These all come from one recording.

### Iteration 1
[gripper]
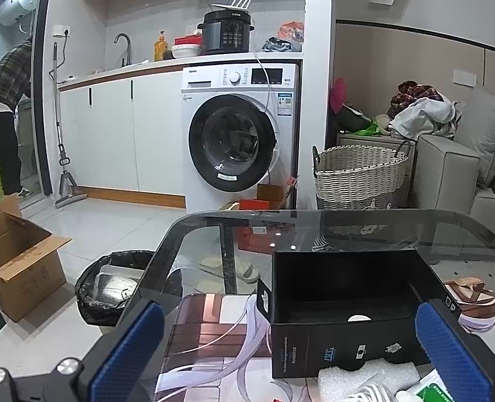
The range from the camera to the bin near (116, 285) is 59.9 cm.
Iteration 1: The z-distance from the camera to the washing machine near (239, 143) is 152.9 cm.
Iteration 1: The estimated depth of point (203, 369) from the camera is 25.8 cm.

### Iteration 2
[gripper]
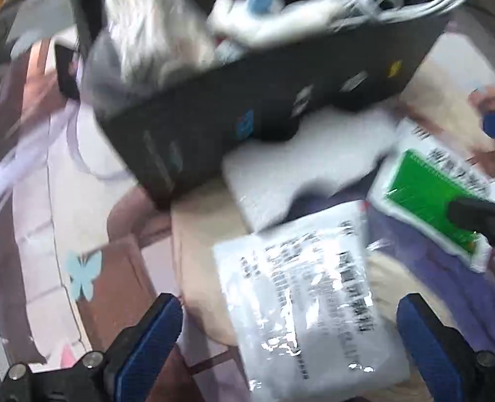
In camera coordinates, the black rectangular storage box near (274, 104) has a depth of 11.9 cm.
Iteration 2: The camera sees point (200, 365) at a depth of 12.1 cm.

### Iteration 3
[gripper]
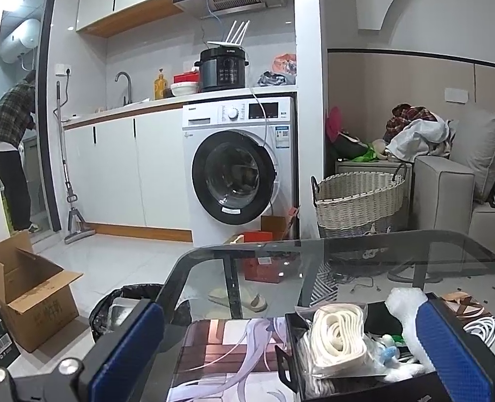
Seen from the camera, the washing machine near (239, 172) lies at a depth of 159.9 cm.
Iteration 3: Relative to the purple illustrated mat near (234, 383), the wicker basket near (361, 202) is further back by 87.7 cm.
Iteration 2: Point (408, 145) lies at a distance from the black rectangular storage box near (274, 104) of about 9.3 cm.
